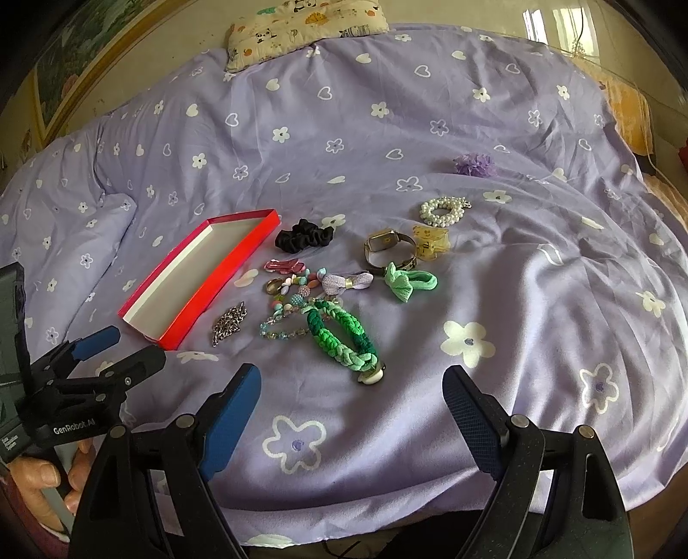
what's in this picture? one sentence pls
A wide-angle view past black gripper jaws of hair accessories, bracelets, a watch and an open red-sided box spread out on fabric, with another hand-held gripper at the left.
i need the depth for pixel (431, 139)
Measure in cm. Reply in plain English.
Around 49.0 cm.
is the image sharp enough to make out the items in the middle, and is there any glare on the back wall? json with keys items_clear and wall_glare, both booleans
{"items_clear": true, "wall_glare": true}
Work out how far pixel (384, 388) is from the camera's viewpoint. Measure in cm. Reply in plain English.
About 16.8 cm.
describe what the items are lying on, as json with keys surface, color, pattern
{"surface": "fabric cover", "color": "lavender", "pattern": "white flowers and hearts"}
From this vantage point, how far off is the pearl scrunchie seen at (443, 211), in cm? Reply in plain English.
Somewhere near 32.8 cm.
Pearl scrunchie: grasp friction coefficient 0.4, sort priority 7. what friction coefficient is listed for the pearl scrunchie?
0.4
